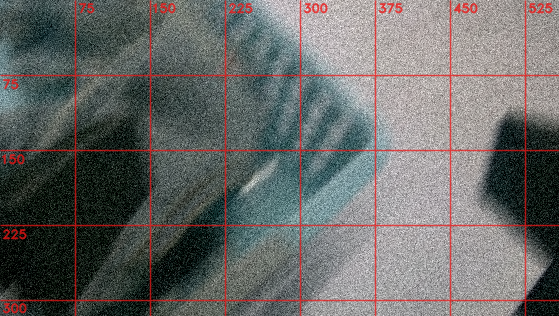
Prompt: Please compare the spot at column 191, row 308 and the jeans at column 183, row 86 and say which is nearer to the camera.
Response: spot at column 191, row 308

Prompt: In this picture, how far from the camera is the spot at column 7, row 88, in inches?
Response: 8.6

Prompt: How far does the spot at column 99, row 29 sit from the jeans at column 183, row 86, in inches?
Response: 4.2

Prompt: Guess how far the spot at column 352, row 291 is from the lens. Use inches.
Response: 7.8

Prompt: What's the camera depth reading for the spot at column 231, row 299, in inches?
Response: 4.3

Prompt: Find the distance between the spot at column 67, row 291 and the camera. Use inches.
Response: 2.5

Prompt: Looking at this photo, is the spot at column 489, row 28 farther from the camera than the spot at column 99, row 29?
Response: yes

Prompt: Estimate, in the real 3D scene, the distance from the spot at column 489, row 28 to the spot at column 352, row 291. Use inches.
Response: 11.6

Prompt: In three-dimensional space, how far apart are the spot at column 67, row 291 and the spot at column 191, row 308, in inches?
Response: 2.0

